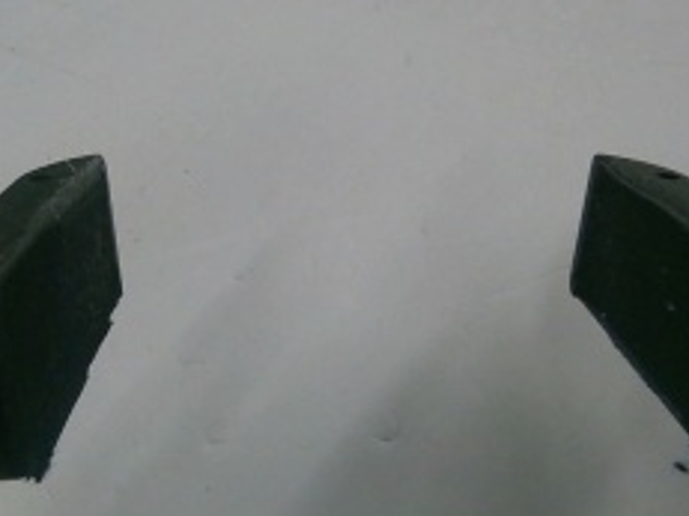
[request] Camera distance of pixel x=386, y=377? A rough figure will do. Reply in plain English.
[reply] From where the picture was taken, pixel x=386, y=377 is about 5 in away.
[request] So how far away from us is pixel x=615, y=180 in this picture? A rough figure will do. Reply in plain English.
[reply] The distance from the camera to pixel x=615, y=180 is 4 in.
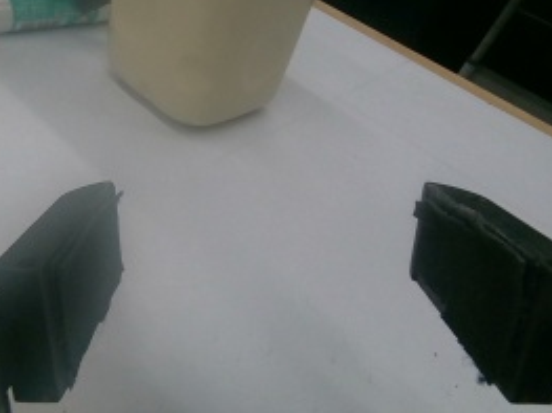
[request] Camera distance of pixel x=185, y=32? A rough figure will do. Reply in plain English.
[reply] From where the picture was taken, pixel x=185, y=32 is about 8 in away.
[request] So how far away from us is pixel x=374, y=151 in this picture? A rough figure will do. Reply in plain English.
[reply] The distance from the camera to pixel x=374, y=151 is 11 in.
